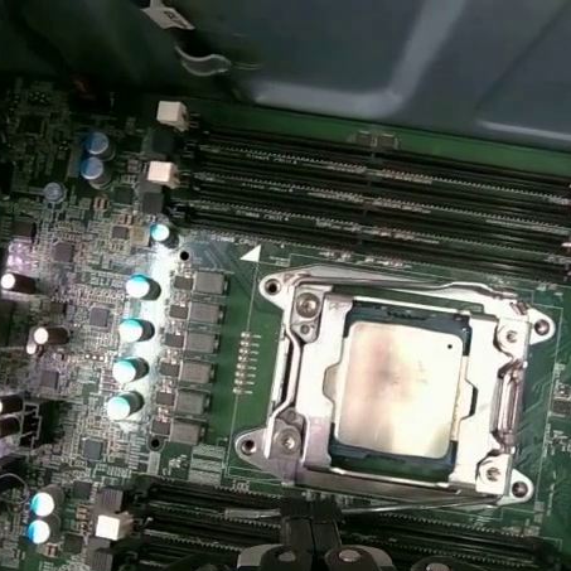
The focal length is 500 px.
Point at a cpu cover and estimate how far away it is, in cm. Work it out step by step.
Pixel: (308, 366)
Opposite edges: (275, 370), (521, 403)
Apparent size = sqrt((521 - 275)^2 + (403 - 370)^2) = 248 px
Physical size: about 8.3 cm
Distance = focal length * physical size / apparent size = 500 * 8.3 / 248 = 16.7 cm
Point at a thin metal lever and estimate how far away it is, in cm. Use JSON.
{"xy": [385, 509], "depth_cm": 17.0}
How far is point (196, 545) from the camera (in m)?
0.17
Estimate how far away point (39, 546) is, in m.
0.17
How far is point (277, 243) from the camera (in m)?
0.17
